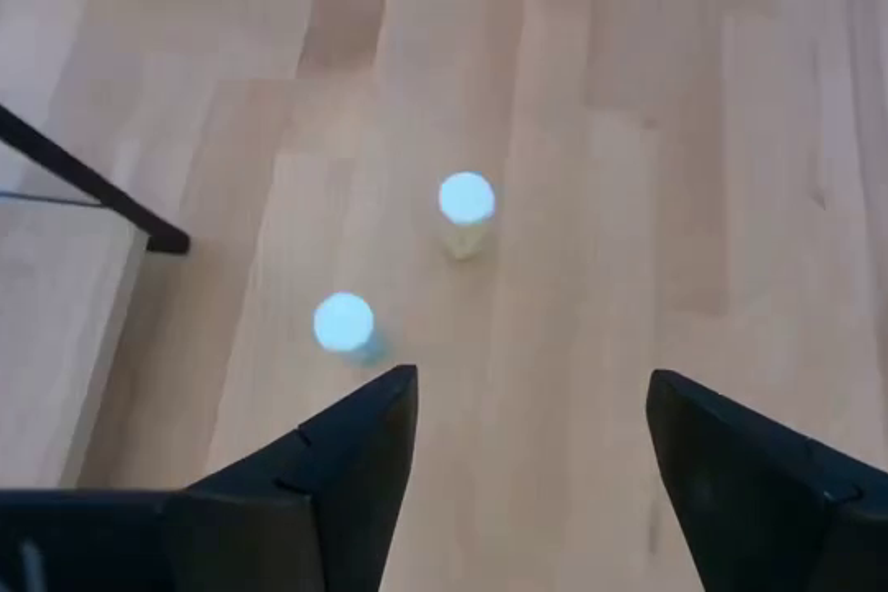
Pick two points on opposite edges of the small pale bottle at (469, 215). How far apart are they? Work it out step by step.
Actual size ≈ 2.5 cm
Edges: (441, 215), (494, 215)
Size in pixels = 494 - 441 = 53 px
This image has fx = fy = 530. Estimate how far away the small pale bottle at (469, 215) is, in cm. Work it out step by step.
Depth = focal length × actual size / size in pixels = 530 × 2.5 / 53 = 25.0 cm
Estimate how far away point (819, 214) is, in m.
0.34
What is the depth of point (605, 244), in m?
0.33
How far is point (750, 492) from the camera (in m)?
0.07
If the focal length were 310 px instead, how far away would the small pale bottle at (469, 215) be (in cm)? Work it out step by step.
Depth = focal length × actual size / size in pixels = 310 × 2.5 / 53 = 14.6 cm
